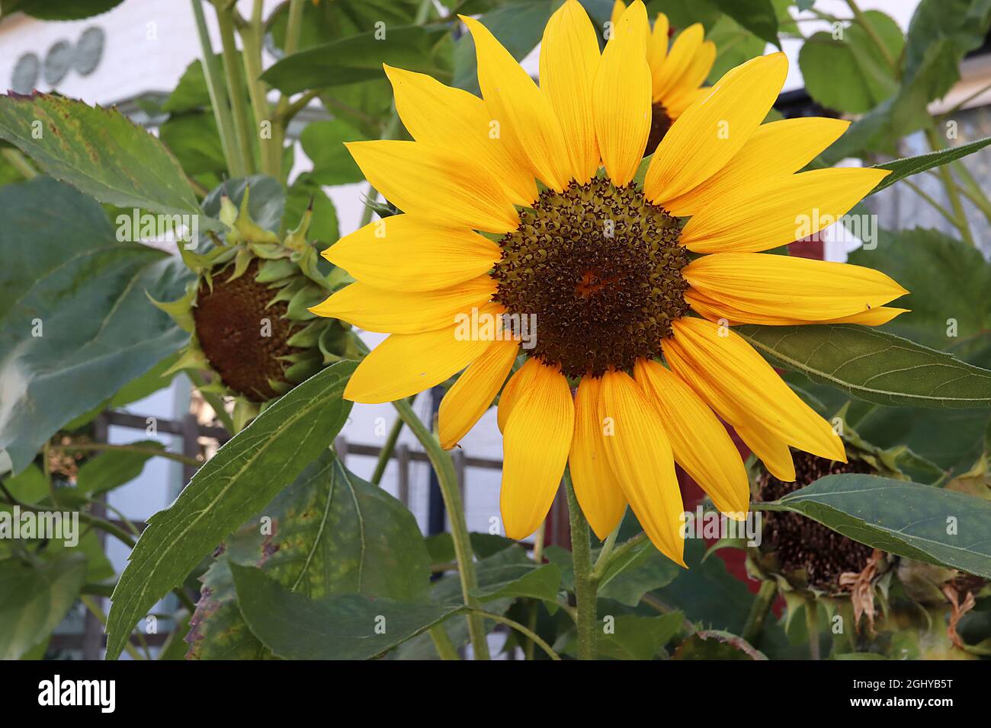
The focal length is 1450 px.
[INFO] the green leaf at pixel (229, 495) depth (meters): 0.398
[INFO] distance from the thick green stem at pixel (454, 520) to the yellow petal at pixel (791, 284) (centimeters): 18.0
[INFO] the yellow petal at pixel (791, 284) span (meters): 0.056
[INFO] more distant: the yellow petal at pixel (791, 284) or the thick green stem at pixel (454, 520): thick green stem
